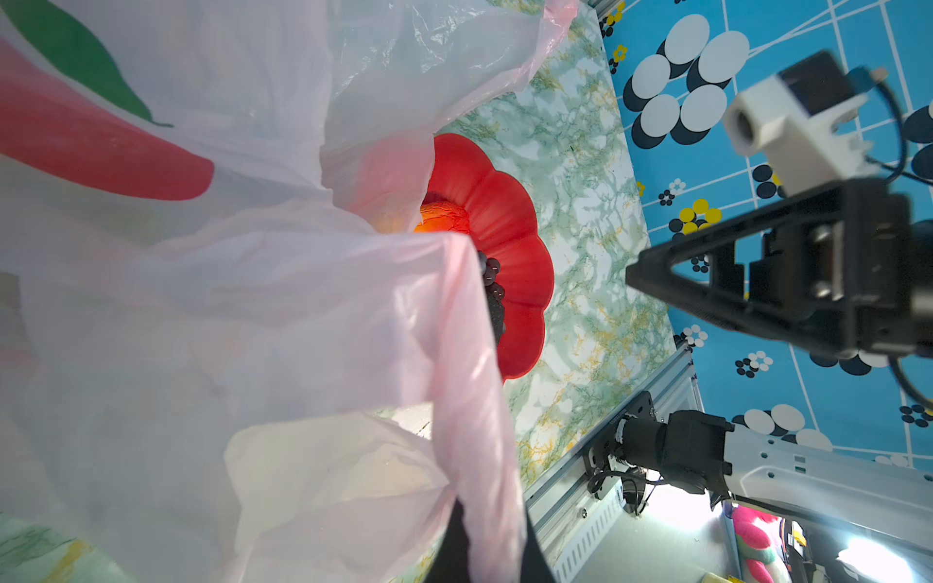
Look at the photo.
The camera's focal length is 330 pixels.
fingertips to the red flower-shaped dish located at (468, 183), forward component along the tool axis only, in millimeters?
~306 millimeters
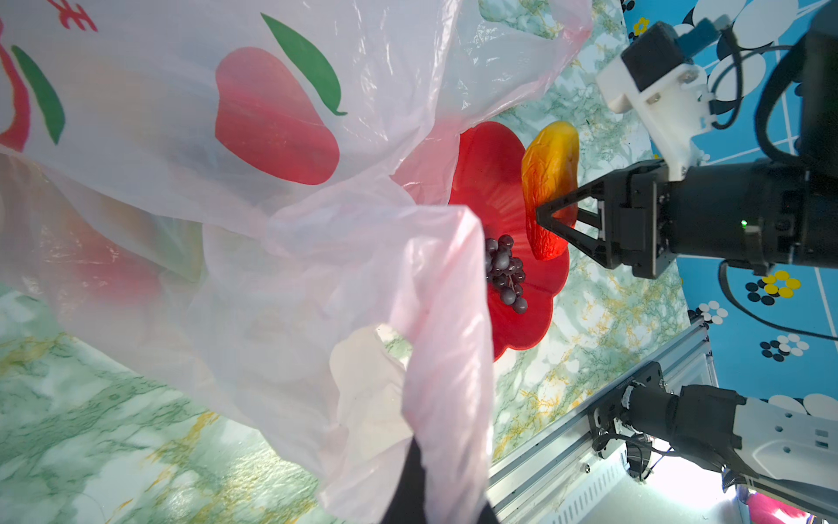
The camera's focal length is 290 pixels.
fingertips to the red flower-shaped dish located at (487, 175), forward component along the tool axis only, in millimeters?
~314 millimeters
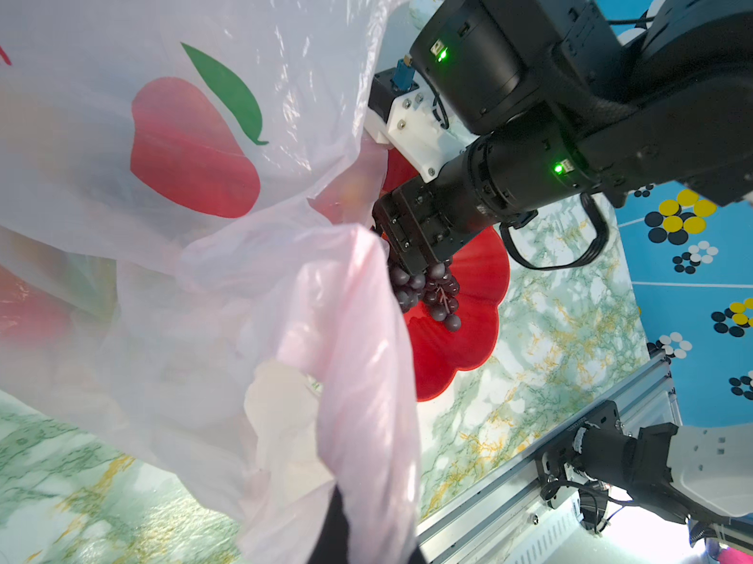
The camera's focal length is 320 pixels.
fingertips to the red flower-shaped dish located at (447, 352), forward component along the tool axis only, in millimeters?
~216 millimeters
